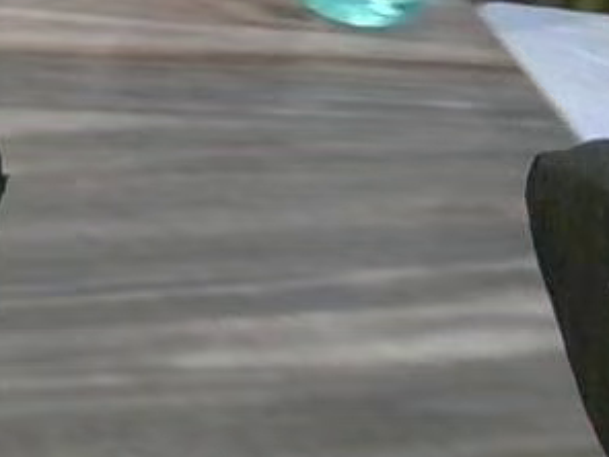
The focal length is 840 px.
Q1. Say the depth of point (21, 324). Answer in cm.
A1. 20.3 cm

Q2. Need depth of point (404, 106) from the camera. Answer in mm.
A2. 334 mm

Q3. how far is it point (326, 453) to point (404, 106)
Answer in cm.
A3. 17.3 cm

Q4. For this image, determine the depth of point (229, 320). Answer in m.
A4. 0.221 m

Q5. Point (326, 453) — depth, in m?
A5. 0.197 m

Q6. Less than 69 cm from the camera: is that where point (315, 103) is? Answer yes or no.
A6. yes

